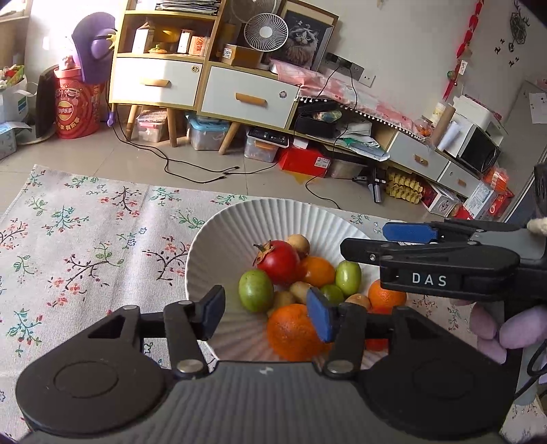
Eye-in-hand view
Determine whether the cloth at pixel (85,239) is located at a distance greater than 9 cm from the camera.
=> yes
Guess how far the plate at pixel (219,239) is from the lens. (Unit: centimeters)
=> 21.3 cm
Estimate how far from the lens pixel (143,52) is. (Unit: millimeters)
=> 703 mm
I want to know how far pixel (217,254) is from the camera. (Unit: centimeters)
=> 20.5 cm
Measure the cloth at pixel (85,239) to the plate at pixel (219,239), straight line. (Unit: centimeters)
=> 13.5 cm
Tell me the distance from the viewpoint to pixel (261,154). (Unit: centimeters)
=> 111.1 cm
